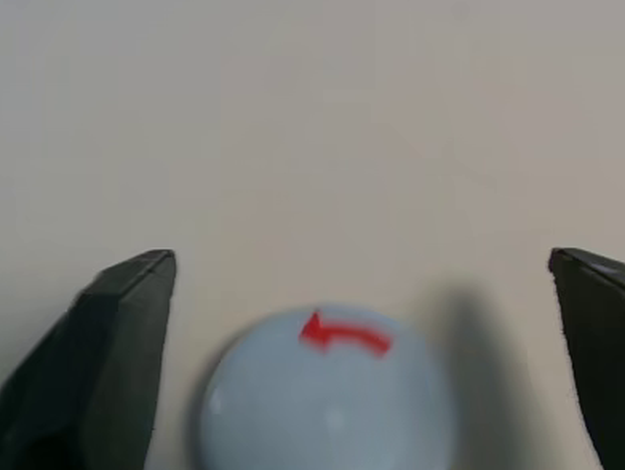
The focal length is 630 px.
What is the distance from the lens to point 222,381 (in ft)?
0.438

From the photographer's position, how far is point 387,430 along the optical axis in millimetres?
126

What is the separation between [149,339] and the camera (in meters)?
0.109

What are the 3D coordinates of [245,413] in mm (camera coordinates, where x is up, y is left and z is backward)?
(-36, 14, -128)

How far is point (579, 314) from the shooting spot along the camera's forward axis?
110mm

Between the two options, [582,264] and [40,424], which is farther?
[582,264]

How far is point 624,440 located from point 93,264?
12.4cm

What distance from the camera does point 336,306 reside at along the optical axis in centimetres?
14.5

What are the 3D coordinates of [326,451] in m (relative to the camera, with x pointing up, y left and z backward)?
(-0.042, -0.003, -0.122)

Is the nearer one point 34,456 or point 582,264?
point 34,456

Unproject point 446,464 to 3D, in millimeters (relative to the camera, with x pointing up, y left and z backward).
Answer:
(-46, -27, -125)

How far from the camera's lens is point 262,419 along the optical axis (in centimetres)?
12.6

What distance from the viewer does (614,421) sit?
0.096 metres

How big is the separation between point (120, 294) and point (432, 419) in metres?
0.068

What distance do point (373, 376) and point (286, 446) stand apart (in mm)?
23

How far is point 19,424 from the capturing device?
0.251ft

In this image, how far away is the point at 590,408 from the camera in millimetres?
104
